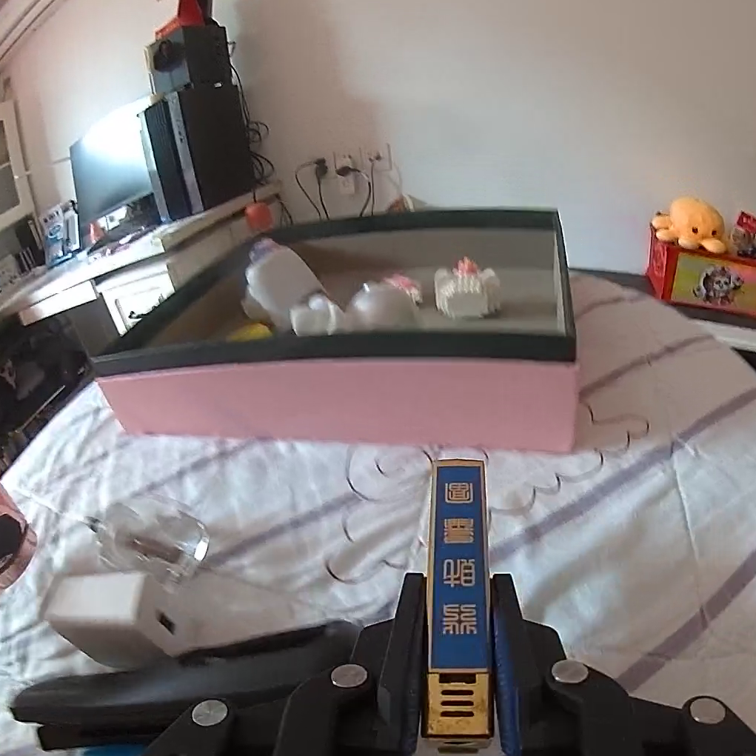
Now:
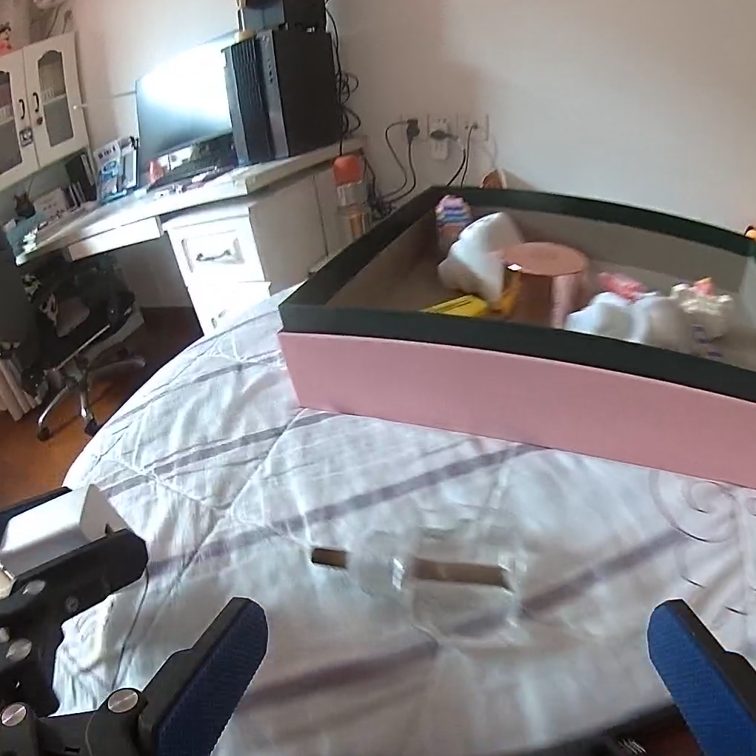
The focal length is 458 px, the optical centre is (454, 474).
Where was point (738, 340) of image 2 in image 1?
[523, 312]
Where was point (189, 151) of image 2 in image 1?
[124, 211]
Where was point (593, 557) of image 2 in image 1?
[268, 522]
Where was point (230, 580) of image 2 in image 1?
[58, 558]
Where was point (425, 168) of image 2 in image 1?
[336, 204]
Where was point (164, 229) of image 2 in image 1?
[98, 291]
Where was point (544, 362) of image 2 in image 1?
[234, 368]
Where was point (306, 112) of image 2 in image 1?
[217, 165]
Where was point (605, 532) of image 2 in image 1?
[286, 502]
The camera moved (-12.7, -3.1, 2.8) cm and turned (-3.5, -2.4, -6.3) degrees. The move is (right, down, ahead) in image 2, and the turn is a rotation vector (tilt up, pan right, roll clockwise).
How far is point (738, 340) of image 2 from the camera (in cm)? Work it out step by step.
Same point in image 1: (523, 312)
Lens distortion: too large to triangulate
Depth by eye ~ 26.4 cm
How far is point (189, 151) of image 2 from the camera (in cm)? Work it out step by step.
Same point in image 1: (124, 211)
Lens distortion: too large to triangulate
Depth by eye ~ 113.8 cm
